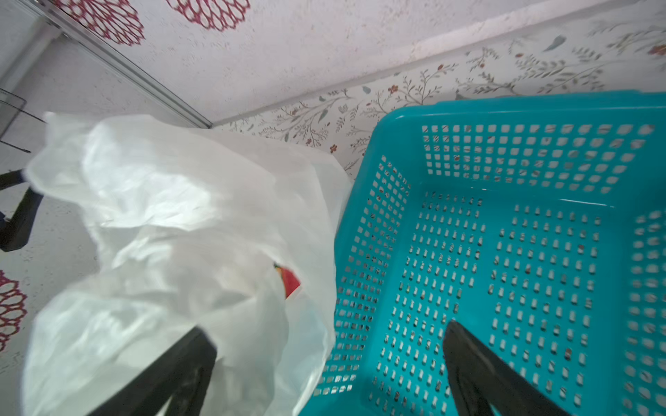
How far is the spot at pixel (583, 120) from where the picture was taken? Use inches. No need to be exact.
7
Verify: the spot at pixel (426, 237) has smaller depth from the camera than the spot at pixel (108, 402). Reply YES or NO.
NO
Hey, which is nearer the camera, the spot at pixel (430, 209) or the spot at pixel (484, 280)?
spot at pixel (484, 280)
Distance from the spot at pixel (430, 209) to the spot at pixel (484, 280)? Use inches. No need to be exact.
4
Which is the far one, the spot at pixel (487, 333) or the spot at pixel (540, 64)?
spot at pixel (540, 64)
